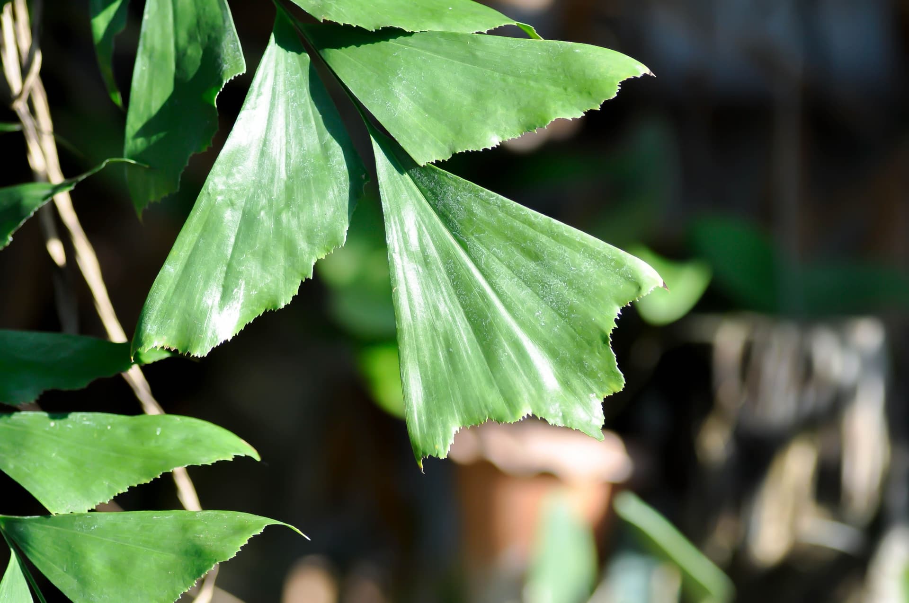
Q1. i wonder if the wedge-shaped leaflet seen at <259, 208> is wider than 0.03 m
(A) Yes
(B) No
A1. A

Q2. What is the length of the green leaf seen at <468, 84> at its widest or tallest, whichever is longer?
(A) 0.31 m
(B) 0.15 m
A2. B

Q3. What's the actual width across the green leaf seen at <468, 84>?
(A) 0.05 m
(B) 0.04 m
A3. A

